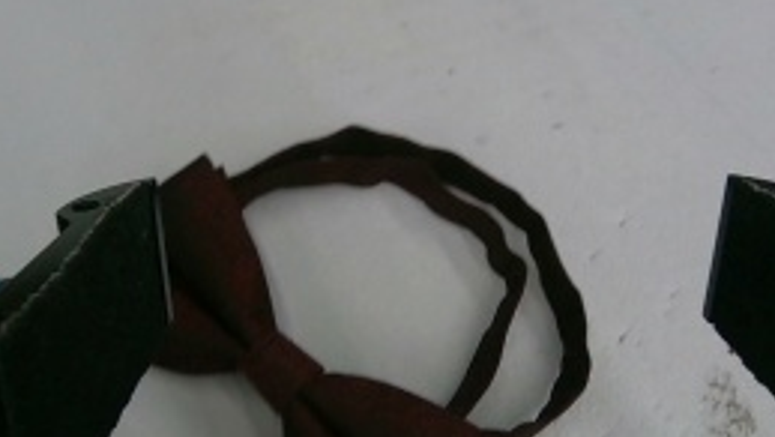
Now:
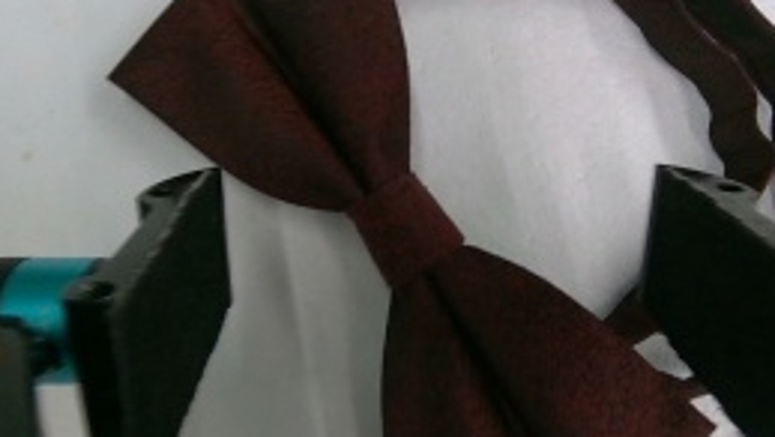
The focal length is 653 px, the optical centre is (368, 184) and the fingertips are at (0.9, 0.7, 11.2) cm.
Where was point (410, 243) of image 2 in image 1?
[283, 375]
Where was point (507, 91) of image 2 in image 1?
[341, 263]
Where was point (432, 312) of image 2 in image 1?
[308, 422]
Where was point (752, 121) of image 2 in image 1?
[505, 246]
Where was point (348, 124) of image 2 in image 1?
[226, 305]
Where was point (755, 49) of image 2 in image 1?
[498, 199]
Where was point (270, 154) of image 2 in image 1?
[177, 339]
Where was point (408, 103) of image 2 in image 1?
[269, 285]
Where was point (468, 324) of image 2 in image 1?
[341, 428]
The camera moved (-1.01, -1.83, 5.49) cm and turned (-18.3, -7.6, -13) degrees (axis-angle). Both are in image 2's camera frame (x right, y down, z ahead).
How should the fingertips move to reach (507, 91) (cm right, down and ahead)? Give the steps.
In image 1: (341, 263)
Lens distortion: small
Corrected for the turn = (341, 263) rotated by (18.3, 7.6, 13) degrees = (435, 55)
Parallax in x = 435 - 507 = -72 px
Pixels from centre = 435 - 368 = 67 px
Depth = (focal length * move right - pixels from centre * move ahead) / parallax = (653 * (-1.01) - 67 * 5.49) / (-72) = (-659.53 - 367.83) / (-72) = -1027.36 / (-72) = 14.3 cm
Right of the camera = (x - centre x) * depth / focal length = (507 - 368) * 14.3 / 653 = 3.0 cm
Down from the camera = (y - centre y) * depth / focal length = (91 - 184) * 14.3 / 653 = -2.0 cm
Offset = (right, down, depth) - fingertips = (3.0, -2.0, 14.3) - (0.9, 0.7, 11.2) = (2.1, -2.7, 3.1) cm
Between the fingers? no
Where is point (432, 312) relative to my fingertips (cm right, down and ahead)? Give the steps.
In image 1: (308, 422)
Lens distortion: small
Corrected for the turn = (308, 422) rotated by (18.3, 7.6, 13) degrees = (370, 196)
Parallax in y = 196 - 312 = -116 px
Pixels from centre = 196 - 184 = 12 px
Depth = (focal length * move down - pixels from centre * move ahead) / parallax = (653 * (-1.83) - 12 * 5.49) / (-116) = (-1194.99 - 65.88) / (-116) = -1260.87 / (-116) = 10.9 cm
Right of the camera = (x - centre x) * depth / focal length = (432 - 368) * 10.9 / 653 = 1.1 cm
Down from the camera = (y - centre y) * depth / focal length = (312 - 184) * 10.9 / 653 = 2.1 cm
Offset = (right, down, depth) - fingertips = (1.1, 2.1, 10.9) - (0.9, 0.7, 11.2) = (0.2, 1.4, -0.3) cm
Between the fingers? maybe
